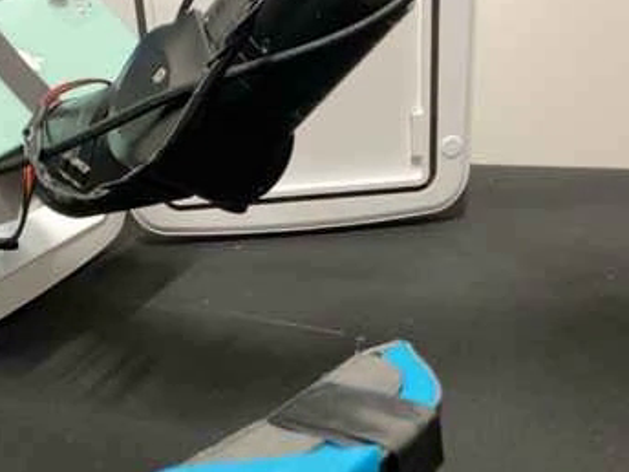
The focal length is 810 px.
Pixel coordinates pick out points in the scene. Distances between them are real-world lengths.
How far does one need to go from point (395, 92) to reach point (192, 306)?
23.3cm

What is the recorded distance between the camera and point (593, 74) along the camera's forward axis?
0.728m

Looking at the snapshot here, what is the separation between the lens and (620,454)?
36.3 cm

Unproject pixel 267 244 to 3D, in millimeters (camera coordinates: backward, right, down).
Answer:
(-629, -36, 6)

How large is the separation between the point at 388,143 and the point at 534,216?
0.128 metres

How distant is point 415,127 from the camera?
0.639 m

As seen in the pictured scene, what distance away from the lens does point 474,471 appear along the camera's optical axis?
13.99 inches

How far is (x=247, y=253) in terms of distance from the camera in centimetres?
61.5

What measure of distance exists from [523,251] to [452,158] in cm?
10.2

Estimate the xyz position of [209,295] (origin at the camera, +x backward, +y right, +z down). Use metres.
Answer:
(-0.544, -0.071, 0.040)

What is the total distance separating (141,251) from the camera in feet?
2.070

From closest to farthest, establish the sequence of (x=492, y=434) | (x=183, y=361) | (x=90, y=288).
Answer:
(x=492, y=434)
(x=183, y=361)
(x=90, y=288)

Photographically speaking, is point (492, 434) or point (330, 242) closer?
point (492, 434)

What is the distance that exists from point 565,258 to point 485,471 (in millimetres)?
254

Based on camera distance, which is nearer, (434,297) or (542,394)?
(542,394)

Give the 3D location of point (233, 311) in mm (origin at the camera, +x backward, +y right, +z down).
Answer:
(-518, -52, 49)

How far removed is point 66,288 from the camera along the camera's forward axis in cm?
56.9

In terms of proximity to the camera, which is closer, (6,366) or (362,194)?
(6,366)

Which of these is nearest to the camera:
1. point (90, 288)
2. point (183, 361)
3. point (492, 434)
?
point (492, 434)

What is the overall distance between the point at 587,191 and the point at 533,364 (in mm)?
305

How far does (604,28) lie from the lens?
715 mm

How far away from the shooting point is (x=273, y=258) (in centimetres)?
60.1
